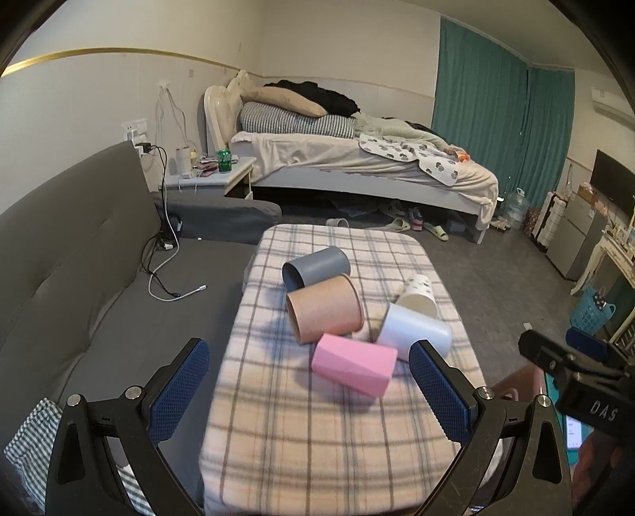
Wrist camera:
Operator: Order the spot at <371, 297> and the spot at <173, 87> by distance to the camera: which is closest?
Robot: the spot at <371, 297>
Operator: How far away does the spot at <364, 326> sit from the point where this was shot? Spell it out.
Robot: thirty-eight centimetres
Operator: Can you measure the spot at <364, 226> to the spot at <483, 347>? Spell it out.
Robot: one hundred thirteen centimetres
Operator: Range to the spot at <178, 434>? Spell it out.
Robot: thirty-seven centimetres
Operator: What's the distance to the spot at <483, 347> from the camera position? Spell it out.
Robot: ninety-one centimetres
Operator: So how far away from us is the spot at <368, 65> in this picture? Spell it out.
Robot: two hundred three centimetres
